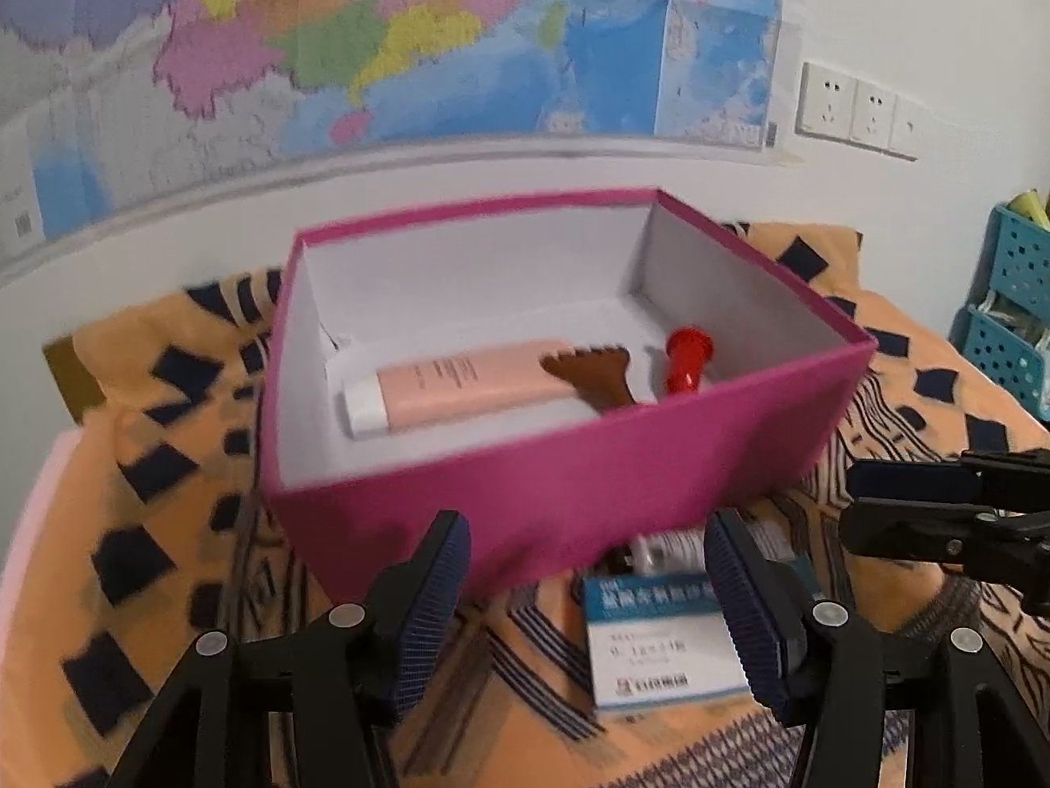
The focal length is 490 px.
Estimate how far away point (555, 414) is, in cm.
32.2
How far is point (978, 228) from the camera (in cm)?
67.1
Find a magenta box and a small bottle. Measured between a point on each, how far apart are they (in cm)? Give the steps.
Magenta box: pixel (552, 484), depth ≈ 18.2 cm
Small bottle: pixel (494, 379), depth ≈ 31.2 cm
Difference in the image plane ≈ 6.3 cm
Depth difference = 31.2 − 18.2 = 13.0 cm
Total distance = √(difference in the image plane² + depth difference²) = √(6.3² + 13.0²) = 14.4 cm
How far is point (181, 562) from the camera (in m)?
0.201
